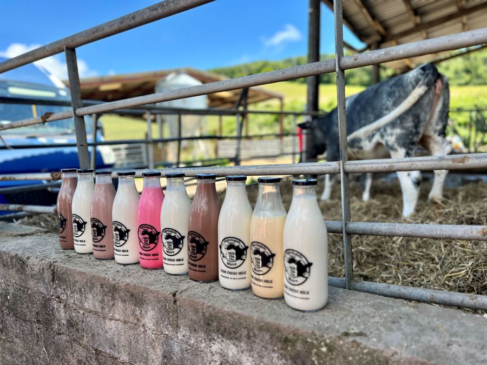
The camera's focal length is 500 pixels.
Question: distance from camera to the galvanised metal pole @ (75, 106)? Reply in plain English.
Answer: The galvanised metal pole @ (75, 106) sits about 1.67m away.

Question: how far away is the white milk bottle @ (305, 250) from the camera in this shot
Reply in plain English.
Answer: 1.08m.

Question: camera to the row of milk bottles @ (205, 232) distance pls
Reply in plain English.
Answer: Looks like 1.22m.

